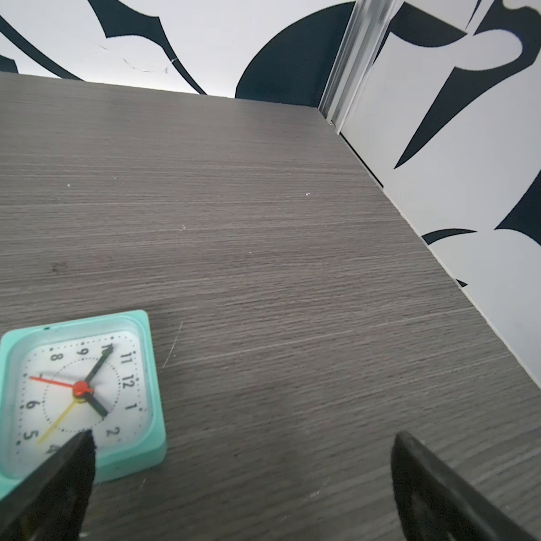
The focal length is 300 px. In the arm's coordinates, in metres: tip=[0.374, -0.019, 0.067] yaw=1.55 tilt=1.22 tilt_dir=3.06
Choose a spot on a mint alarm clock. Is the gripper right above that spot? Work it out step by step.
Mint alarm clock: at (75, 397)
Going straight down, the gripper lands at: (232, 484)
Offset right in the picture ≈ -0.068 m
Offset up in the picture ≈ 0.021 m
Picture right, in the arm's axes = (cos(yaw), sin(yaw)) = (cos(1.55), sin(1.55)) = (0.021, 1.000)
Picture up, in the arm's axes = (-sin(yaw), cos(yaw)) = (-1.000, 0.021)
Move = offset right × picture right + offset up × picture up = -0.068 × (0.021, 1.000) + 0.021 × (-1.000, 0.021) = (-0.022, -0.068) m
Target = tip + move = (0.374, -0.019) + (-0.022, -0.068) = (0.352, -0.087) m
Length of the move = √((-0.022)² + (-0.068)²) = 0.071 m
Lined up (within 0.02 m)? 0.071 ≥ 0.02, so no
